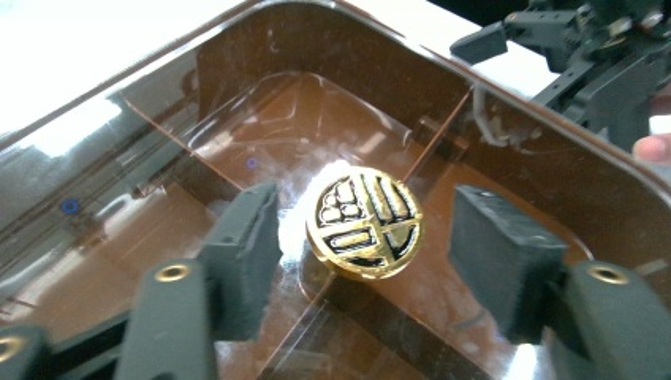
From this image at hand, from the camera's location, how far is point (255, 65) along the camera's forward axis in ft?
0.718

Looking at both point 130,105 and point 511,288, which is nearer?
point 511,288

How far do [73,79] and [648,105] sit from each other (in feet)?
1.171

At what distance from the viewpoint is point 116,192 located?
0.172 m

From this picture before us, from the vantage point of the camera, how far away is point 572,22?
207mm

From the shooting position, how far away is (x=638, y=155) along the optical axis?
204mm

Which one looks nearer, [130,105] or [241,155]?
[130,105]

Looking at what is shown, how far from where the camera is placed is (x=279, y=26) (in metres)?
0.210

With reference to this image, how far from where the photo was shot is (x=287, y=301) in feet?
0.535

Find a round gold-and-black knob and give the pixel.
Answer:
(364, 220)

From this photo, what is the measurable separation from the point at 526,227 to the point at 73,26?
32.0cm

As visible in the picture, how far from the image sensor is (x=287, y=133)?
0.215 m

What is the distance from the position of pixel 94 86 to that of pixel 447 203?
0.613 ft

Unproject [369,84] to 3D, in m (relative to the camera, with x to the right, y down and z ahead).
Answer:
(0.023, -0.067, 0.219)

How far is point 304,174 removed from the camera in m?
0.201

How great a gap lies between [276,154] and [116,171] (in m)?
0.083

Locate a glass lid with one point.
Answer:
[238, 119]

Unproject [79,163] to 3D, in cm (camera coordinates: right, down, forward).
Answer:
(-11.5, -1.2, 15.4)

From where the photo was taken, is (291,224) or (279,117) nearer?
(291,224)
